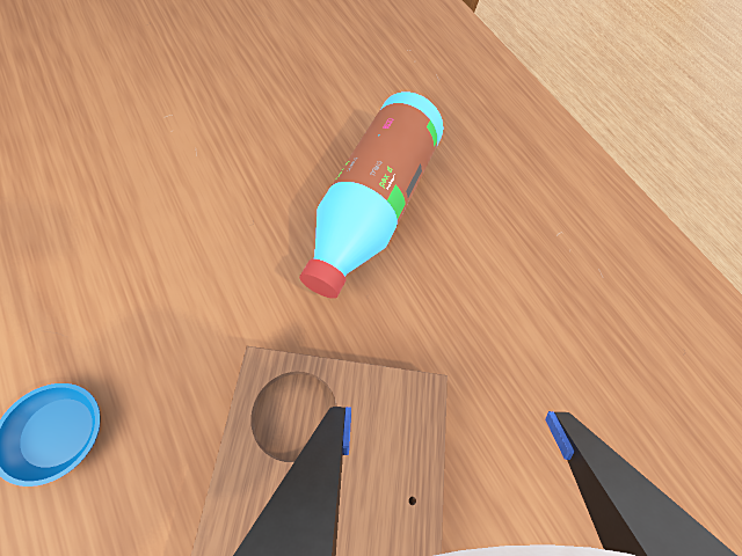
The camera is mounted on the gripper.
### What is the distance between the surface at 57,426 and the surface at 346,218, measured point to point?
About 222 millimetres.

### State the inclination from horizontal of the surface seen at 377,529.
About 0 degrees.

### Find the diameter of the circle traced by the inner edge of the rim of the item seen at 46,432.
About 51 millimetres.

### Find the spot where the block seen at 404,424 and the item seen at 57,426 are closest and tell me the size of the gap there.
About 76 millimetres.

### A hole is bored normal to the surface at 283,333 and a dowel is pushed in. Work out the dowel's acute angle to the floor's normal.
About 0 degrees.

